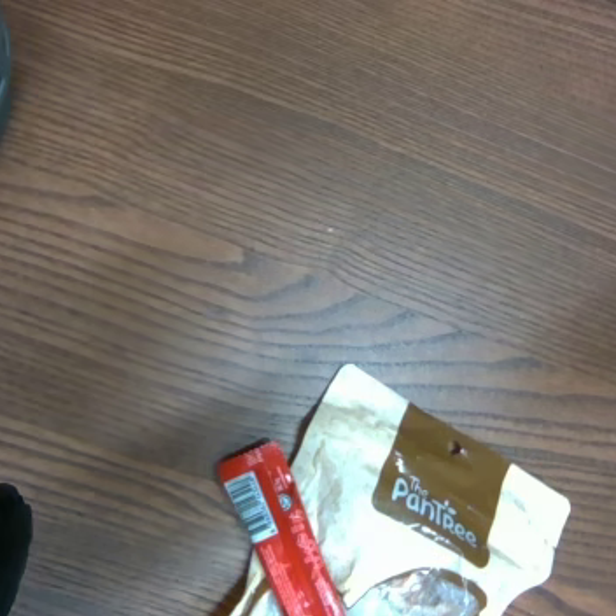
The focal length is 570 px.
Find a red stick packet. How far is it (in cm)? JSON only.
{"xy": [254, 473], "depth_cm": 28.3}
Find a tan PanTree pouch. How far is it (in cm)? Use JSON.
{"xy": [436, 522], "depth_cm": 28.5}
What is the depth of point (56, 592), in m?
0.271
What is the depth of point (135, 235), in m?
0.300
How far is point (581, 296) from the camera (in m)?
0.349
